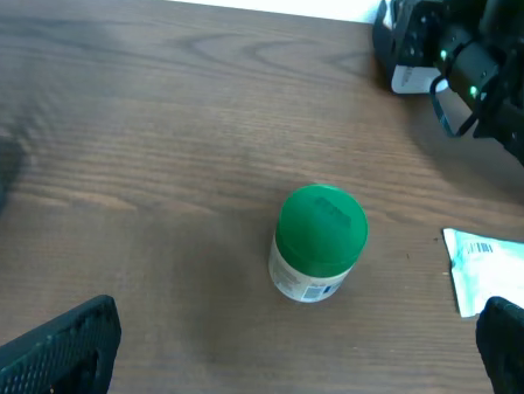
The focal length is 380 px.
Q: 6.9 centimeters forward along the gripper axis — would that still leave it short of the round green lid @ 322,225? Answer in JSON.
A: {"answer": true}
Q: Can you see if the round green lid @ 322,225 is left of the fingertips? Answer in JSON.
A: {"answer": false}
